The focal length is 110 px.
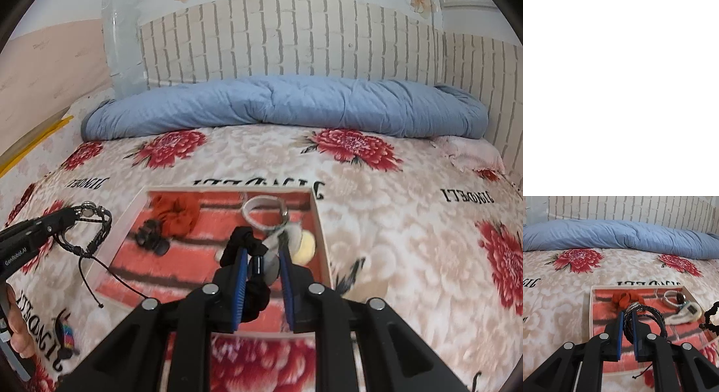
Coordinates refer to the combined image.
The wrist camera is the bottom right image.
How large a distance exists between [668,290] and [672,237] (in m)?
0.522

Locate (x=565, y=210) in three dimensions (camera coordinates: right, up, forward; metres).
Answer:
(-0.524, 0.743, 0.759)

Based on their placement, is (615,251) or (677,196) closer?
(615,251)

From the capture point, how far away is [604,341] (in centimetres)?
7.3

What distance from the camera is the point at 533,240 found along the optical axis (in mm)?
520

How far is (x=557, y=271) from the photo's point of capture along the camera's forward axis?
421 mm

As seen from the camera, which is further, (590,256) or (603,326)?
(590,256)

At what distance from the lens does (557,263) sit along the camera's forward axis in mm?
472

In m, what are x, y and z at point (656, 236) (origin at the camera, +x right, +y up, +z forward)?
(0.227, 0.378, 0.662)

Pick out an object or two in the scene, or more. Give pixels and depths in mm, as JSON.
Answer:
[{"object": "rolled blue quilt", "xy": [620, 236], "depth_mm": 614}, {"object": "shallow white tray", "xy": [590, 309], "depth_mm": 267}]

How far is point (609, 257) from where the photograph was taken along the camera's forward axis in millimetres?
559

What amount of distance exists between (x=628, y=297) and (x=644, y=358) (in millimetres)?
227

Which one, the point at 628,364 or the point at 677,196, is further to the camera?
the point at 677,196

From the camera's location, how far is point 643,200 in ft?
2.549

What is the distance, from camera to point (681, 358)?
5.7 cm

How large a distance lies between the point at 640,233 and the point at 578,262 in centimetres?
43.1

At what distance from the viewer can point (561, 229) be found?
56.4 centimetres

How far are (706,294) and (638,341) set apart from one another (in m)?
0.477
